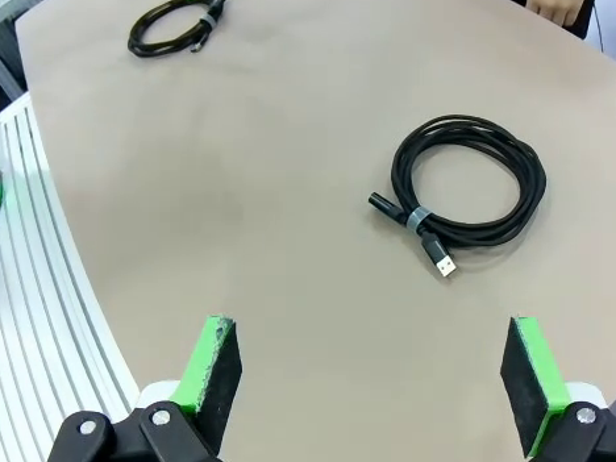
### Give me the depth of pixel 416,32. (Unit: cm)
52.6 centimetres

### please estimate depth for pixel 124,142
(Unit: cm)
52.3 centimetres

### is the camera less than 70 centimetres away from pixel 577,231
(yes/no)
Yes

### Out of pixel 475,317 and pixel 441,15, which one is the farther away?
Pixel 441,15

